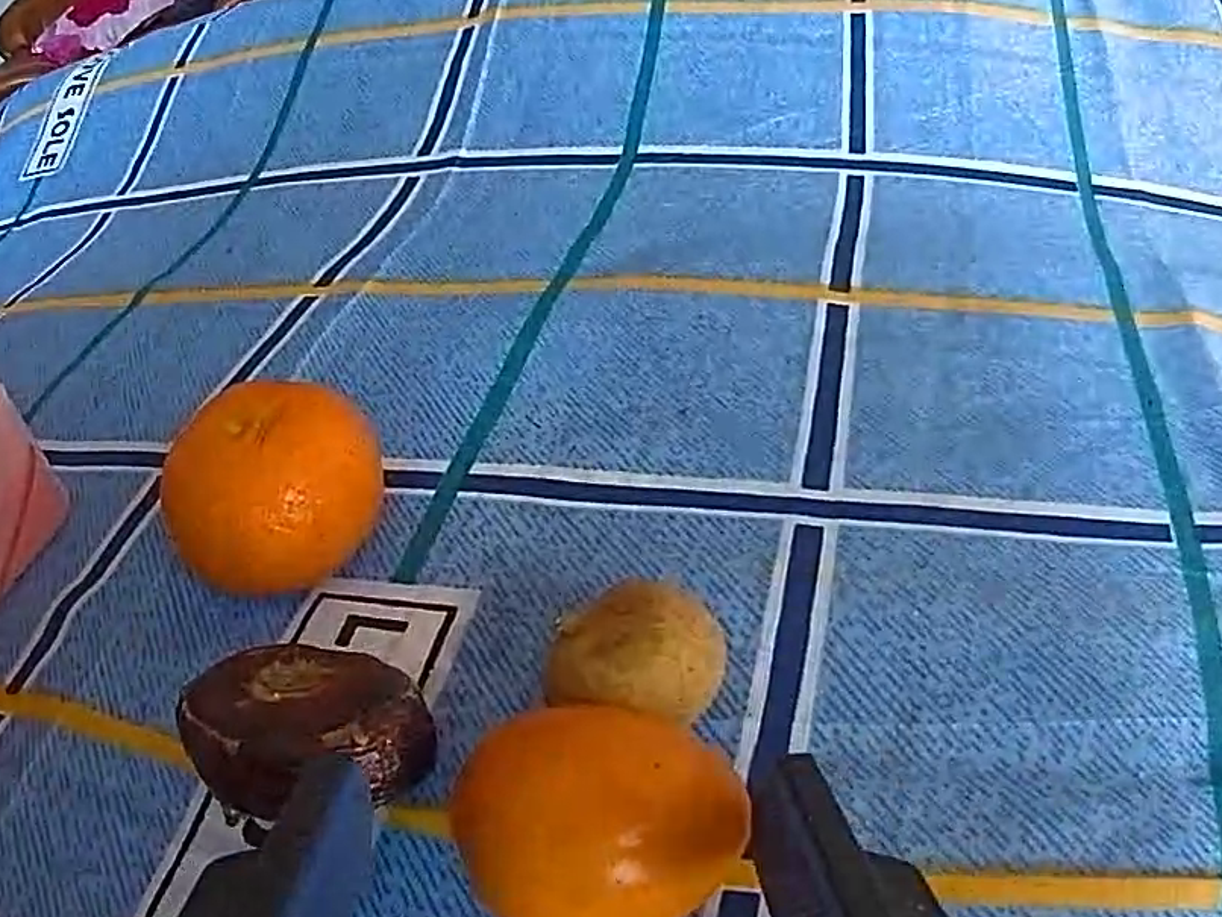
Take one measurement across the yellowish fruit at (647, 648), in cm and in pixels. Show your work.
Physical size ≈ 2.7 cm
Opposite edges: (553, 635), (726, 660)
Size in pixels = sqrt((726 - 553)^2 + (660 - 635)^2) = 175 px
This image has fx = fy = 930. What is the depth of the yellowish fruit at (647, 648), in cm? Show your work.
Distance from the camera = focal length * physical size / size in pixels = 930 * 2.7 / 175 = 14.3 cm
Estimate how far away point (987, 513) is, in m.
0.170
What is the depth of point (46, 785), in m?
0.158
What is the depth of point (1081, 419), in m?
0.184
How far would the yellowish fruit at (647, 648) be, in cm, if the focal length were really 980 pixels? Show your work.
Distance from the camera = focal length * physical size / size in pixels = 980 * 2.7 / 175 = 15.1 cm
